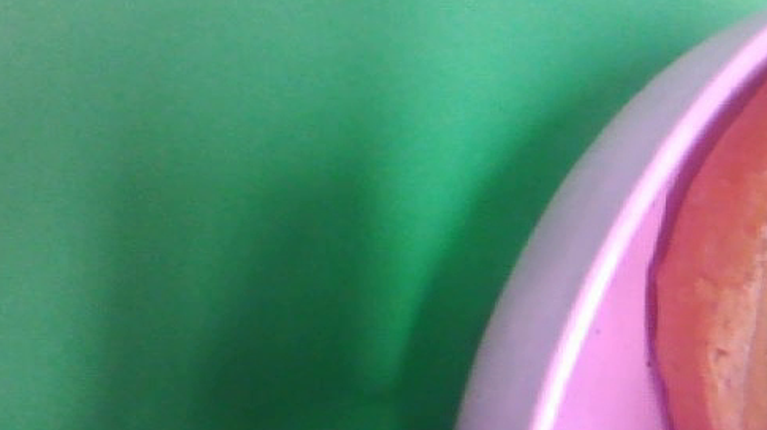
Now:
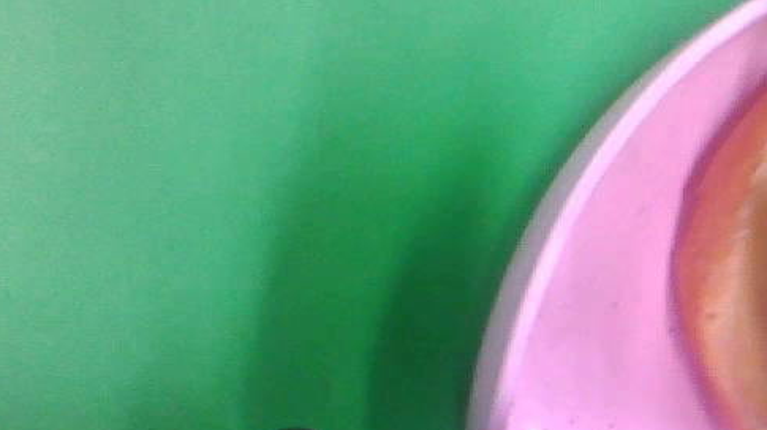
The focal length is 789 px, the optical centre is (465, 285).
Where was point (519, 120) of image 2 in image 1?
[496, 106]
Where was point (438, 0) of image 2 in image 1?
out of view
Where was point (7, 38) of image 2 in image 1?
out of view
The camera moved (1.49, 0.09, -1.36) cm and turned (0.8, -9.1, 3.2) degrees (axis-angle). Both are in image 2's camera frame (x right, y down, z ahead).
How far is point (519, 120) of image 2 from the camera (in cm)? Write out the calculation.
In image 1: (496, 106)
Lens distortion: small
With the camera's turn undone = (496, 106) rotated by (-0.8, 9.1, -3.2) degrees = (613, 109)
Parallax in x = 613 − 519 = 94 px
Pixels from centre = 613 − 465 = 148 px
Depth = (focal length × move right − pixels from centre × move ahead) / parallax = (789 × 1.49 − 148 × (-1.36)) / 94 = (1175.61 − (-201.28)) / 94 = 1376.89 / 94 = 14.6 cm
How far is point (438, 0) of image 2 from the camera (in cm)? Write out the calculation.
In image 1: out of view, so can't triangulate
Depth ≈ 13.8 cm
